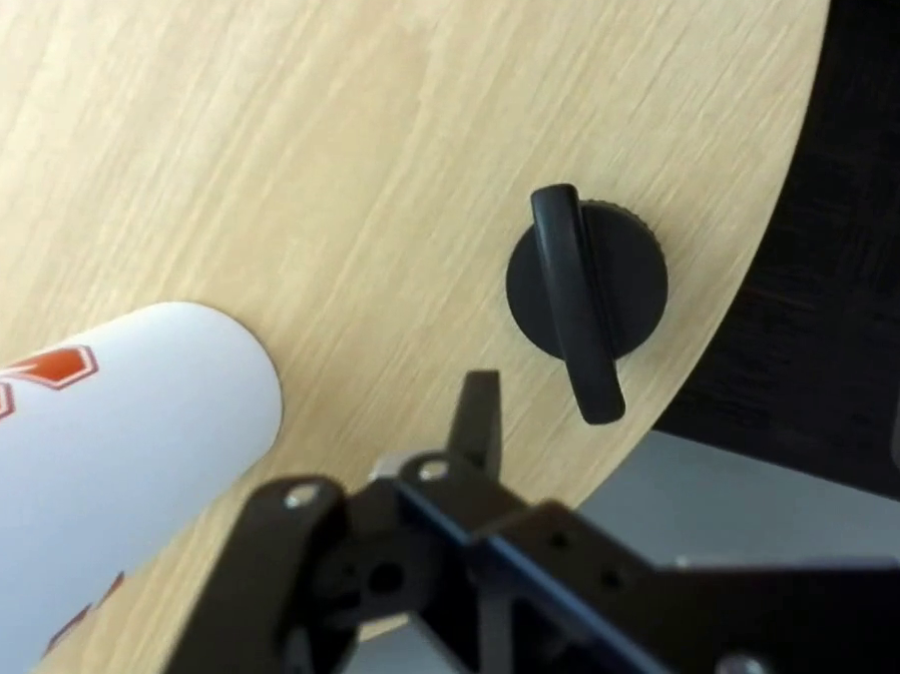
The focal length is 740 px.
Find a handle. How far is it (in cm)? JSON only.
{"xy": [563, 239], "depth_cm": 26.0}
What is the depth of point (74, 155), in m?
0.333
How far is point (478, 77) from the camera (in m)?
0.307
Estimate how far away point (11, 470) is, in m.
0.216
